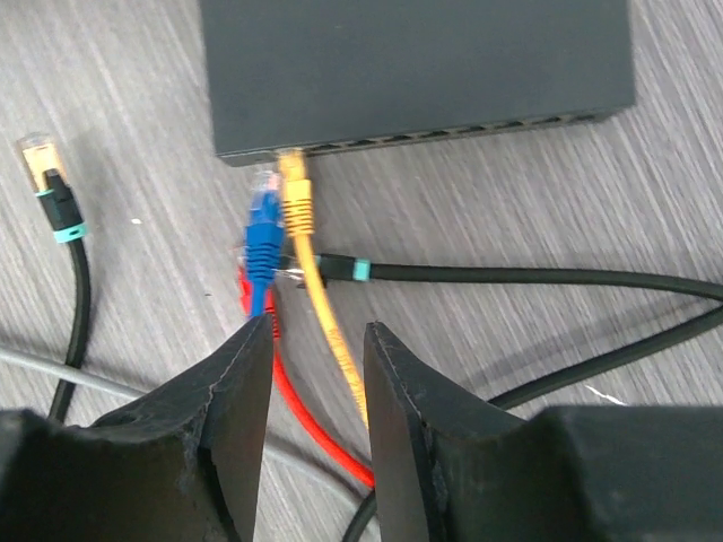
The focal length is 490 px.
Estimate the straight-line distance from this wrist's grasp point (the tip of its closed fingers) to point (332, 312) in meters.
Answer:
0.064

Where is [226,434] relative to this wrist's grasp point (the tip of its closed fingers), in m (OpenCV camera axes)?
(-0.008, 0.011, -0.066)

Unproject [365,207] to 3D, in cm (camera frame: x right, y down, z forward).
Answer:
(0.1, -2.7, 21.1)

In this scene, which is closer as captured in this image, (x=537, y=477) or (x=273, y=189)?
(x=537, y=477)

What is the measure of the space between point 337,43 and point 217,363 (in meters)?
0.135

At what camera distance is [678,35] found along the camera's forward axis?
20.9 centimetres

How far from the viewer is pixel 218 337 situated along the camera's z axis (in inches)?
8.41

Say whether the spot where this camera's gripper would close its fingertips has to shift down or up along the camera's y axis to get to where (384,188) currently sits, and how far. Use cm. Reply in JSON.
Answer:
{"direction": "up", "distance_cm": 5.3}

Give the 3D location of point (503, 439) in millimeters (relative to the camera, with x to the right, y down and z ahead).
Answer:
(12, 14, 43)

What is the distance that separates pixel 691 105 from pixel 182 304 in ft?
0.756

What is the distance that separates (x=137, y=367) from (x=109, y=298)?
34mm

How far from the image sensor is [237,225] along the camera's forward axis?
0.212 meters

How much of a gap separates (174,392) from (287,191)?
12.1 centimetres

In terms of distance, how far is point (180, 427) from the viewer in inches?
2.54

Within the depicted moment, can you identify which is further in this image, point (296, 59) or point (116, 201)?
point (116, 201)

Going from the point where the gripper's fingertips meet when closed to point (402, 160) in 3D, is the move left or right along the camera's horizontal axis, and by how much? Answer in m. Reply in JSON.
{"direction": "right", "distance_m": 0.032}

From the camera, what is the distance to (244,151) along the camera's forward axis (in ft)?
0.610

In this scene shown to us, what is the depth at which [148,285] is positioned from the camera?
0.697 ft

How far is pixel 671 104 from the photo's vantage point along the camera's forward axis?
0.688 feet

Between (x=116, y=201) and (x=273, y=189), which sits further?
(x=116, y=201)

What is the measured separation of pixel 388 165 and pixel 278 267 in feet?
0.209

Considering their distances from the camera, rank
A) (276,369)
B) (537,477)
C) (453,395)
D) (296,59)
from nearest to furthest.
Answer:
1. (537,477)
2. (453,395)
3. (296,59)
4. (276,369)

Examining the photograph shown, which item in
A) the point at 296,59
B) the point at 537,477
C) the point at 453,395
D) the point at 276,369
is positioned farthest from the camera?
the point at 276,369

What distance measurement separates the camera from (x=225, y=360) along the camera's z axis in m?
0.104

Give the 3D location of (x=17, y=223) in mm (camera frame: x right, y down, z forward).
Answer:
(-158, -22, 211)

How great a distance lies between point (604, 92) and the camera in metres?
0.185

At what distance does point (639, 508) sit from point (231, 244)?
0.647 feet
